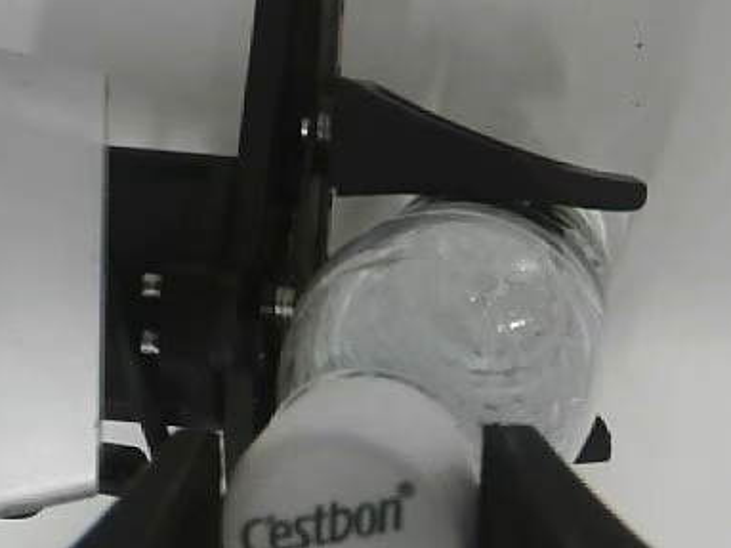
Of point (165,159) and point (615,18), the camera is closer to point (165,159).
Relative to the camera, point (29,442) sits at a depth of 144 millimeters.
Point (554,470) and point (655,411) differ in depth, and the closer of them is point (554,470).
